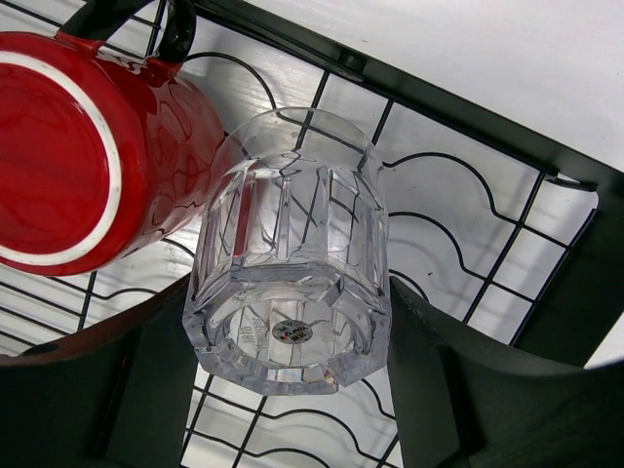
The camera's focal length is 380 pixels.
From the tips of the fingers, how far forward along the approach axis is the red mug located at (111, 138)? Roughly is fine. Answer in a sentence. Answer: The approach depth from the fingertips to the red mug located at (111, 138) is about 2 cm.
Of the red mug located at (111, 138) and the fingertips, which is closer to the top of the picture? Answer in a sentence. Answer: The red mug located at (111, 138) is nearer the top of the picture than the fingertips.
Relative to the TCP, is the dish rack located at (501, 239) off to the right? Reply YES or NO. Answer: YES
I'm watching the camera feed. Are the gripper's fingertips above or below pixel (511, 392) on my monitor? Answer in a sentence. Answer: The gripper's fingertips appear above pixel (511, 392) in the picture.
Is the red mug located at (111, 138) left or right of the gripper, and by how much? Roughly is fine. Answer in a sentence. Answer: Measured sideways from the fingers, the position of the red mug located at (111, 138) is 6 cm left.
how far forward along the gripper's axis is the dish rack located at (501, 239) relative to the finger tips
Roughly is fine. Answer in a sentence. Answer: Looking down the gripper's axis, the fingertips are behind the dish rack located at (501, 239) by 5 cm.
